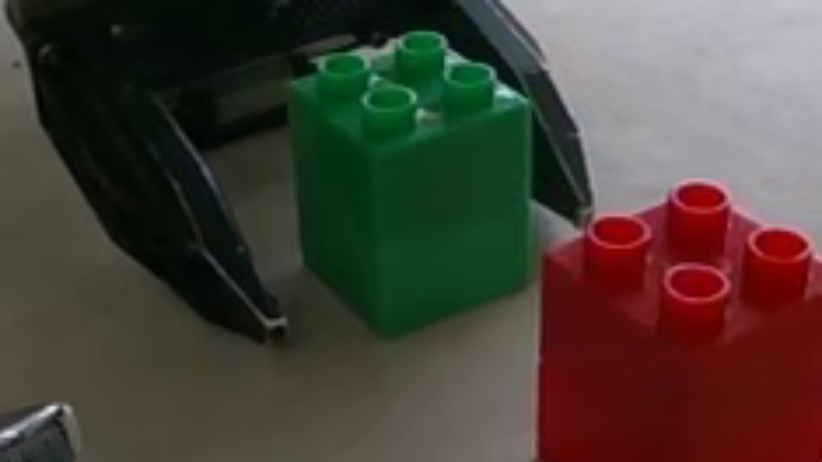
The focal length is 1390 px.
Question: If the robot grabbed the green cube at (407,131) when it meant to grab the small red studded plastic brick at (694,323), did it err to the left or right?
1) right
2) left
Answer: 2

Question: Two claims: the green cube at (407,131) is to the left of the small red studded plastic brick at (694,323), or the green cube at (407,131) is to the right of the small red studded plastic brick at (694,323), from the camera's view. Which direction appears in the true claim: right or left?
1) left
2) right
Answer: 1

